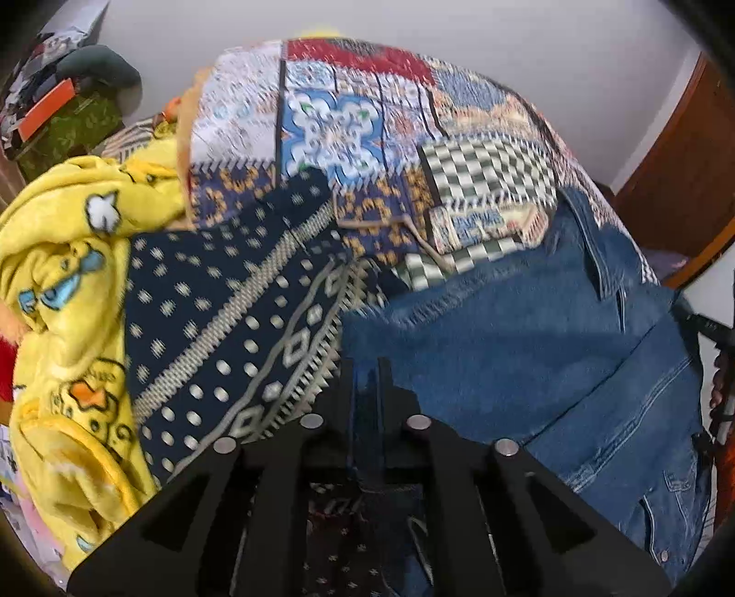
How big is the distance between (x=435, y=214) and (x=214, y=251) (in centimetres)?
20.4

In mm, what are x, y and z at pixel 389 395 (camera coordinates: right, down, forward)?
(7, 33, 90)

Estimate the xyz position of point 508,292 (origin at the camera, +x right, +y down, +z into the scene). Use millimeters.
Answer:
(98, -3, 180)

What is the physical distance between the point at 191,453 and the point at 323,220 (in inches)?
8.93

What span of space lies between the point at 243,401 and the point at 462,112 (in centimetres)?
43.4

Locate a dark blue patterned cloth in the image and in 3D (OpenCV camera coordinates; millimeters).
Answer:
(221,331), at (-101, 24, 176)

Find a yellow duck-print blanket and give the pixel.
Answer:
(59, 294)

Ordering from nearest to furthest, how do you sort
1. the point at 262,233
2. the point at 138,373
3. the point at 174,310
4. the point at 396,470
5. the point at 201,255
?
the point at 396,470, the point at 138,373, the point at 174,310, the point at 201,255, the point at 262,233

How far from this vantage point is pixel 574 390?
0.500 feet

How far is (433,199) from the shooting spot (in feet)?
0.862

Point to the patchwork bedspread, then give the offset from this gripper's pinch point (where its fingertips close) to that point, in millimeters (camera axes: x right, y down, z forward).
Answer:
(349, 115), offset (-22, -259, 164)

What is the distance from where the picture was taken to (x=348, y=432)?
7.2 centimetres

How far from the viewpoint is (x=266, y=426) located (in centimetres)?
15.0

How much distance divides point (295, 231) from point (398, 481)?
0.737ft

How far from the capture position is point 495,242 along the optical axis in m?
0.222

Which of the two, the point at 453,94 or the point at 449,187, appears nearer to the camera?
the point at 449,187

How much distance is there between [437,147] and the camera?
0.285 m

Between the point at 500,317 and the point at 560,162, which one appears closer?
the point at 500,317

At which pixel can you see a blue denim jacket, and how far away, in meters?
[528,350], 0.162 meters

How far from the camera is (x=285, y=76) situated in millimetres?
256

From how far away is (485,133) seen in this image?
29.1cm
